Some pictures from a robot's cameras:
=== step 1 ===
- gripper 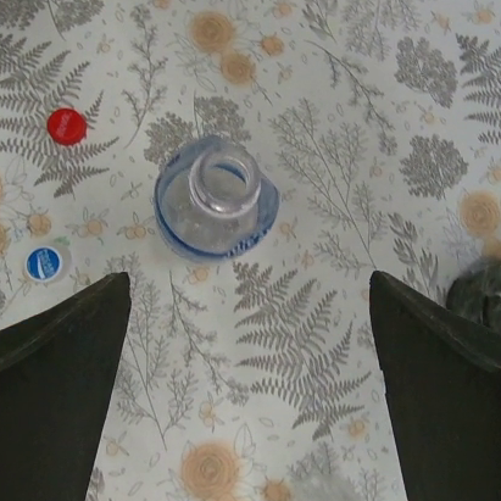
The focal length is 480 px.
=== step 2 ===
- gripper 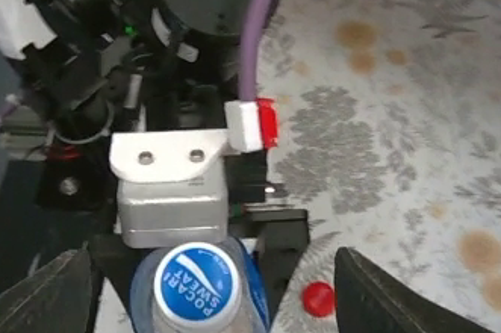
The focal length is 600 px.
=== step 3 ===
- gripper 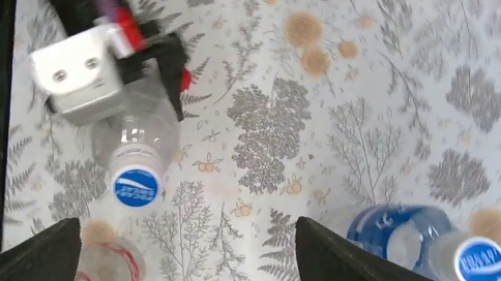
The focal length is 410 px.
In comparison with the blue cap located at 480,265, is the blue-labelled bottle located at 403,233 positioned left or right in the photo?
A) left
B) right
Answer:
A
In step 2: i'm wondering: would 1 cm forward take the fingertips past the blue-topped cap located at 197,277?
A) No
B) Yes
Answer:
A
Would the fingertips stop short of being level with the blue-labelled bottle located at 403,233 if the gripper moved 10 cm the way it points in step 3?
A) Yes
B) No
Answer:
B
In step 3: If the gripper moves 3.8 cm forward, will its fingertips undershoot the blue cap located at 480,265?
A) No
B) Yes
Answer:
A
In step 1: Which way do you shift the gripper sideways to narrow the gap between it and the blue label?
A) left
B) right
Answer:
A
